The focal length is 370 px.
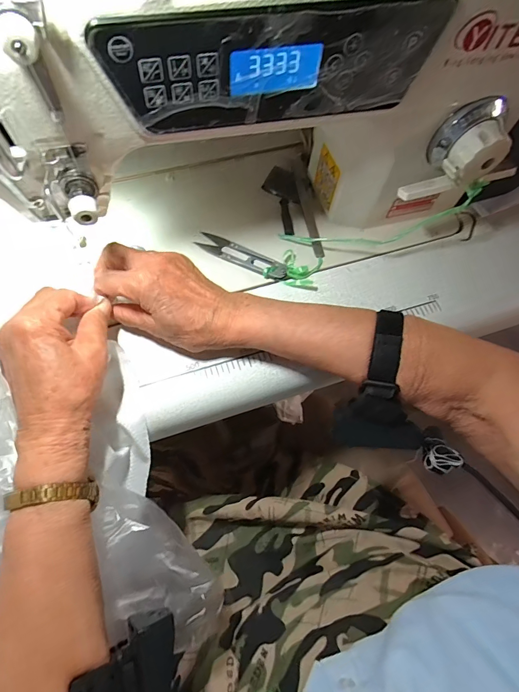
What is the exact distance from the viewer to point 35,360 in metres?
0.24

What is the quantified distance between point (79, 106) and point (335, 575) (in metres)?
0.44

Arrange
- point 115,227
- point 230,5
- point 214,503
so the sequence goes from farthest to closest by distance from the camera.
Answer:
point 214,503 → point 115,227 → point 230,5

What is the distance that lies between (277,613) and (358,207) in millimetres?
407

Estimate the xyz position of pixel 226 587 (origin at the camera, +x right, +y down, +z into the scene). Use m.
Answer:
(-0.038, 0.279, 0.427)

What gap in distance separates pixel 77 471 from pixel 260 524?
0.28 meters

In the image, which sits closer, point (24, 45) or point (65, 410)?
point (24, 45)

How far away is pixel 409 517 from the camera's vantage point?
441 millimetres

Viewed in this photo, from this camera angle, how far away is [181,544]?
30.7 cm

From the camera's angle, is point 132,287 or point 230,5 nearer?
point 230,5

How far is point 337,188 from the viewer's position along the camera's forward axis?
36.8cm

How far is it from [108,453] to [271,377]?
14.9cm

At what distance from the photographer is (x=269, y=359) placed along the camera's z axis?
13.33 inches

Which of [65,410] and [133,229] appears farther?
[133,229]

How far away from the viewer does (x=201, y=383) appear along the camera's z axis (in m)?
0.33

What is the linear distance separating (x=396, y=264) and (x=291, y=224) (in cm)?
11.7

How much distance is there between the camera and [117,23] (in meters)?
0.18

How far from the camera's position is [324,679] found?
0.839 feet

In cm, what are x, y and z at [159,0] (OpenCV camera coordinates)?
(-4.8, -16.8, 18.0)

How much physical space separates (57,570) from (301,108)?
0.33m

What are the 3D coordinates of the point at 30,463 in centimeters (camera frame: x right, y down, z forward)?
(-14.8, 7.6, 23.9)

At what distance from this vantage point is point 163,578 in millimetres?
310

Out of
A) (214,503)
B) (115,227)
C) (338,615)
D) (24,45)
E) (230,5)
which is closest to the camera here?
(24,45)
